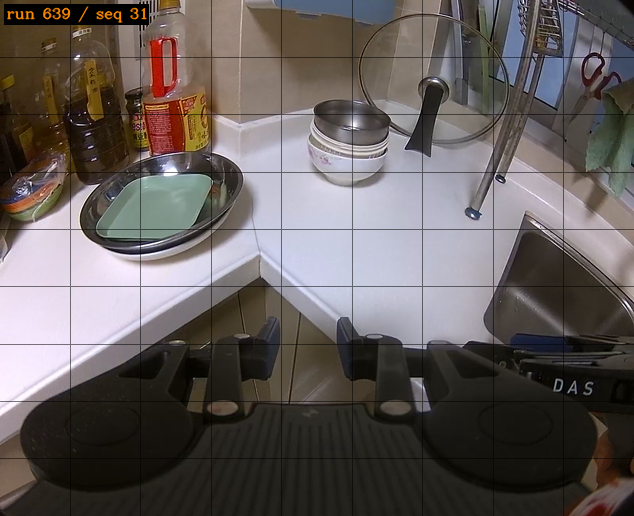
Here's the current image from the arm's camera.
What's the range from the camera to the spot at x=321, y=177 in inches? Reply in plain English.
I'd say 18.6 inches.

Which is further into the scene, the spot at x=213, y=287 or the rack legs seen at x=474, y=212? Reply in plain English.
The rack legs seen at x=474, y=212 lies farther out.

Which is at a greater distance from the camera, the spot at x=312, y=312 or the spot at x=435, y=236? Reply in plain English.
The more distant is the spot at x=435, y=236.

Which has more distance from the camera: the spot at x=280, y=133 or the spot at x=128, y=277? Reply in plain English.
Farther: the spot at x=280, y=133

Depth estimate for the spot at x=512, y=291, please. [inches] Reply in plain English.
I'd estimate 22.3 inches.

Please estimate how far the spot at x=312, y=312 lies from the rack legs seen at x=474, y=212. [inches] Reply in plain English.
12.9 inches or so.

